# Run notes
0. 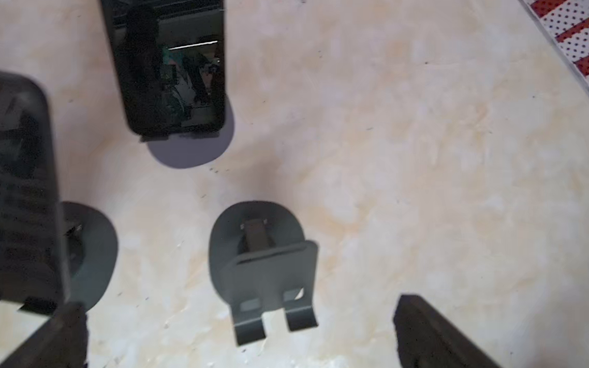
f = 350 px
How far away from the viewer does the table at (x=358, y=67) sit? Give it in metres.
The depth is 0.339 m.
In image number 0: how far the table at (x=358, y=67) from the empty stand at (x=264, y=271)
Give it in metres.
I get 0.212 m.
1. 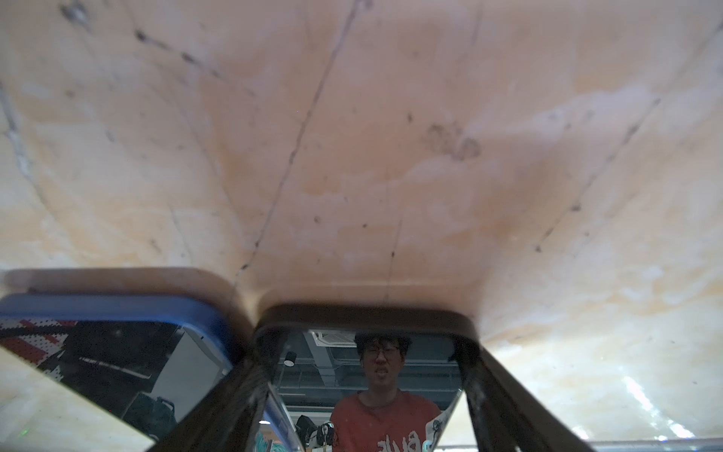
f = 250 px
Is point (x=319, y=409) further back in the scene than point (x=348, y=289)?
yep
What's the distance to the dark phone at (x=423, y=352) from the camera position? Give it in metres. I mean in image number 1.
Approximately 0.086 m.
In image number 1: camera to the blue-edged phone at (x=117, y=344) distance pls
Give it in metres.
Close to 0.080 m.
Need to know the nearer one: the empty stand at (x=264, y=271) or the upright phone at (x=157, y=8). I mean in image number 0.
The upright phone is closer to the camera.
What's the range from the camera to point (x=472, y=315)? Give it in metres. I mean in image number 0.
Roughly 0.332 m.
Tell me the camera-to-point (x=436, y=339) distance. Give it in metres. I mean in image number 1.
0.081 m, roughly.
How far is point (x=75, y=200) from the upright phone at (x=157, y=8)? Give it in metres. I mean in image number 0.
I get 0.183 m.
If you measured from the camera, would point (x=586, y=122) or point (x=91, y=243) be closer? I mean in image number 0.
I'd say point (x=91, y=243).
